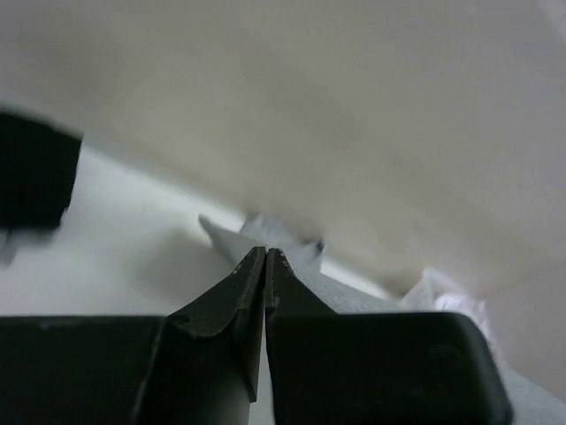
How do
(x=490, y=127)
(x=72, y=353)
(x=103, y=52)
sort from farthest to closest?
(x=490, y=127) → (x=103, y=52) → (x=72, y=353)

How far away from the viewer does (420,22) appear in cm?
42.4

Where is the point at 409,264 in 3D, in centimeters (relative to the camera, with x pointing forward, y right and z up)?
(81.3, 31.6, -11.1)

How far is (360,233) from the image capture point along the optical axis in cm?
73.6

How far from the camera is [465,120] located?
52.0 centimetres

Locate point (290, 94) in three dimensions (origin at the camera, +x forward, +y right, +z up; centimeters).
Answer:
(50.4, 2.1, 18.0)

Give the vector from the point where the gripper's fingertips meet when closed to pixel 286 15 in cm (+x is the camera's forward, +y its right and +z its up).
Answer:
(27.7, 1.8, 26.8)

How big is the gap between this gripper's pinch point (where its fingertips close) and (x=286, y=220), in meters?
0.566

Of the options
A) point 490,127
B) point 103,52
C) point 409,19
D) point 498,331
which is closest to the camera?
point 409,19

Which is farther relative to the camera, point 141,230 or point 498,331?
point 498,331

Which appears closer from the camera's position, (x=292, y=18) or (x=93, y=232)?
(x=292, y=18)

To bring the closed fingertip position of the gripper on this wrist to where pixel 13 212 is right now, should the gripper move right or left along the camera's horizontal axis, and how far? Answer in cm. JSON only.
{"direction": "left", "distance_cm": 30.4}

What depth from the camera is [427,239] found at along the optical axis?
74.0cm

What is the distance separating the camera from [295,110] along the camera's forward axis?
52.3cm

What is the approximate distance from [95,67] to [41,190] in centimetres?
19.8

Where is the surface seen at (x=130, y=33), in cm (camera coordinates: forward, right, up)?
(45.2, -19.3, 24.4)

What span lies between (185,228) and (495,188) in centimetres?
55.7

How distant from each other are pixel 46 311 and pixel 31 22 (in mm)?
374

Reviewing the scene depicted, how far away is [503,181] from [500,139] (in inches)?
3.86

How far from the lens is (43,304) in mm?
400

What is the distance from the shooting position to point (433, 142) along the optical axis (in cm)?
55.2

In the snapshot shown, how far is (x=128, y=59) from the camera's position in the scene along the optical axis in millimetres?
479

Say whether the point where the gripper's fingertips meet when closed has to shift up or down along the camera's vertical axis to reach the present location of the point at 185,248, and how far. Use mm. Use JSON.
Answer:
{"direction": "down", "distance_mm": 34}

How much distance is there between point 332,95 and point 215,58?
0.172 m

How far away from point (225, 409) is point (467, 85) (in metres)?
0.547

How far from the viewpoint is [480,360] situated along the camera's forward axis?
3.1cm
